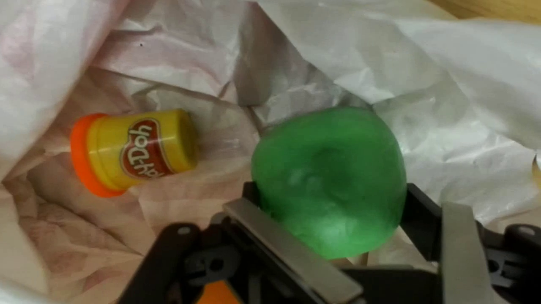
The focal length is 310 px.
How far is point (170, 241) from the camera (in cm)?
10.2
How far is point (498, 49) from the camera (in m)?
0.098
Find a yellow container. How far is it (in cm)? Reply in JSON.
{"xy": [134, 150], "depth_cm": 17.0}
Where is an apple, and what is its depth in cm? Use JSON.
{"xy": [327, 169], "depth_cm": 13.2}
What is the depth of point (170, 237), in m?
0.104
